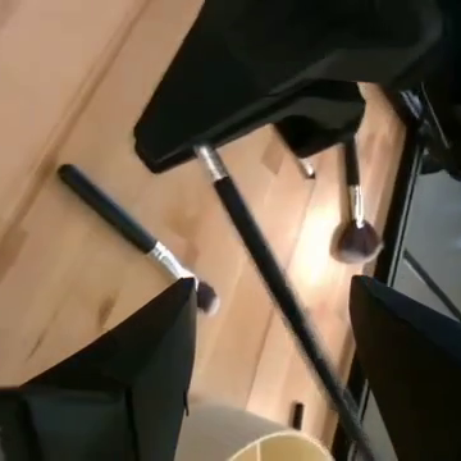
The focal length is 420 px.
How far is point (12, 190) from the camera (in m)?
0.22
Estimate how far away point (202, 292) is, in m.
0.30
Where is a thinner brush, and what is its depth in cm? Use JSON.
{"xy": [95, 197], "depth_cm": 24.6}
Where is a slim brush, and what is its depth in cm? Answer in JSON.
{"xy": [356, 242], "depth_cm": 43.2}
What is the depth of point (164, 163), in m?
0.12
